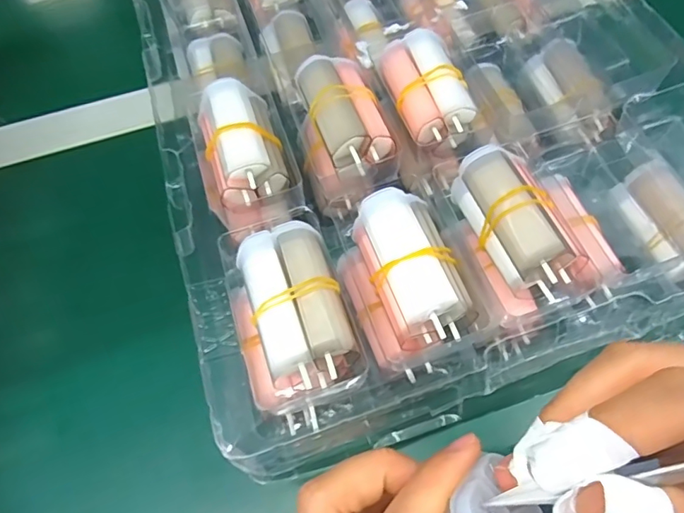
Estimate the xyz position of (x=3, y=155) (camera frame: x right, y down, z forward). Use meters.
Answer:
(-0.233, -0.070, 0.367)

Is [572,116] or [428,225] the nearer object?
[428,225]

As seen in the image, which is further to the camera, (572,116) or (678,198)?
(572,116)

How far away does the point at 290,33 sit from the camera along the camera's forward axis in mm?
343

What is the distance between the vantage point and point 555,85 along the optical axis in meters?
0.30

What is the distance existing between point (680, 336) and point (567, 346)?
0.07 meters

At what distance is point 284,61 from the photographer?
1.102ft

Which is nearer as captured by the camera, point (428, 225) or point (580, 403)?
point (580, 403)

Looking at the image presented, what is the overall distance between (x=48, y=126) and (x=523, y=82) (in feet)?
1.11

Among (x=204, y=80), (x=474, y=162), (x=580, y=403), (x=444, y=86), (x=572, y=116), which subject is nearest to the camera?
(x=580, y=403)

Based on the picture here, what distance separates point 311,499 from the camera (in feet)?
0.54

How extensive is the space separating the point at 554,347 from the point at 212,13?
1.065 ft

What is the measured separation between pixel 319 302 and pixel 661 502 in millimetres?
128

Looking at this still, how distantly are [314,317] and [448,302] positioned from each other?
54 mm

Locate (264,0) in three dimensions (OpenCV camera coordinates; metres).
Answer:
(-0.057, -0.190, 0.377)

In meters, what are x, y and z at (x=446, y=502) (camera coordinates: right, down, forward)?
(0.032, 0.076, 0.152)

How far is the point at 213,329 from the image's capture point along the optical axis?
0.21 meters

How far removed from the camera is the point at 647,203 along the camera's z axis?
0.26 metres

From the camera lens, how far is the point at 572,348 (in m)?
0.22

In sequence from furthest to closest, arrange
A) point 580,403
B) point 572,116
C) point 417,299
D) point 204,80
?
point 204,80 > point 572,116 > point 417,299 > point 580,403

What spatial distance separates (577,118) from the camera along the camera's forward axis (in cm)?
28.7

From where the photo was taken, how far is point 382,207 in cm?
22.2

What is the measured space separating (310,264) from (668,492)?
144 millimetres
